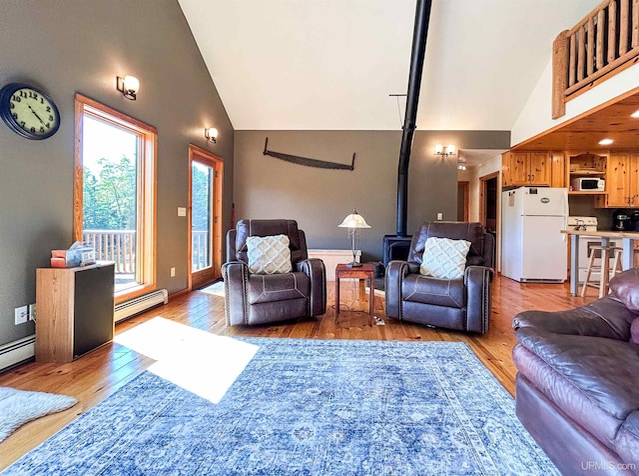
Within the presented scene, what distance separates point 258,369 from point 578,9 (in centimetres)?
553

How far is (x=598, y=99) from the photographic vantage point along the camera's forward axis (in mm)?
3854

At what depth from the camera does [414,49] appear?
4305mm

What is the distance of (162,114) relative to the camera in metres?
4.00

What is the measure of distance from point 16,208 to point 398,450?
2758 millimetres

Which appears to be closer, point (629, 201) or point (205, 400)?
point (205, 400)

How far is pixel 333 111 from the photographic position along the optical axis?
5.88m

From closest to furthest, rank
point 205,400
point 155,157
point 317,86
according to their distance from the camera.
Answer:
point 205,400
point 155,157
point 317,86

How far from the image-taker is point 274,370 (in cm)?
226

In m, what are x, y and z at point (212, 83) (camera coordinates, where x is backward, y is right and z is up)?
(-5.38, -1.70, 2.44)

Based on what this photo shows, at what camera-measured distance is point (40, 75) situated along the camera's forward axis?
2428 millimetres

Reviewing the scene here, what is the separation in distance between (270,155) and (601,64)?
480 centimetres

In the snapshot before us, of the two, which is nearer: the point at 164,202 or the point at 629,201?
the point at 164,202

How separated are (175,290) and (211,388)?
266 cm

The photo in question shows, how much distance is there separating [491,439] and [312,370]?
1.10 meters

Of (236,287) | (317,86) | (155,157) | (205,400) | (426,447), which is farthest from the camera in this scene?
(317,86)

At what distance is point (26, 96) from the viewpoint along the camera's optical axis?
2.30m

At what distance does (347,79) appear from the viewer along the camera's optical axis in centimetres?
529

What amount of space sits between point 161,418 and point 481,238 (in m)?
3.18

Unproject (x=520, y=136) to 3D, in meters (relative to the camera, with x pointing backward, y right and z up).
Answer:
(-5.68, 3.36, 1.69)

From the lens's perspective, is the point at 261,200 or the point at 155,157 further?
the point at 261,200

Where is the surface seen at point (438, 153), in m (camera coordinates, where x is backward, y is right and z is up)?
(-6.11, 2.14, 1.52)

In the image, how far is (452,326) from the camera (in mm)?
3045
